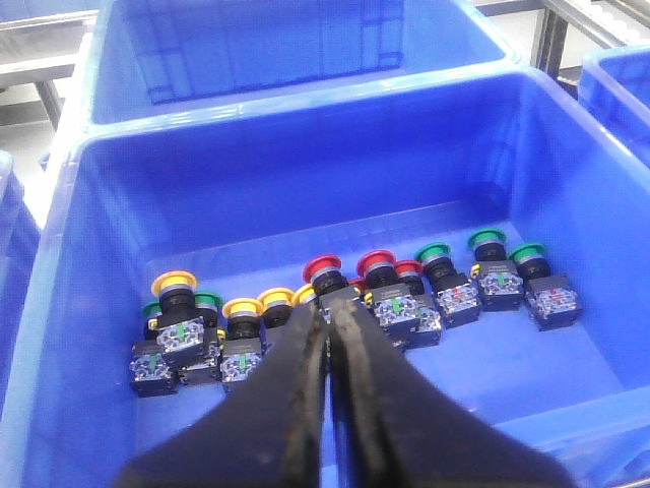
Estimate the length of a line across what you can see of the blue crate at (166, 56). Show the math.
Real size ≈ 42.7 cm
Edges: (88, 64), (489, 23)
Apparent size = √((489 - 88)² + (64 - 23)²) = 403 px
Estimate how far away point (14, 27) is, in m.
0.95
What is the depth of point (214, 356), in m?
0.41
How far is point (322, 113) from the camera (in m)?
0.45
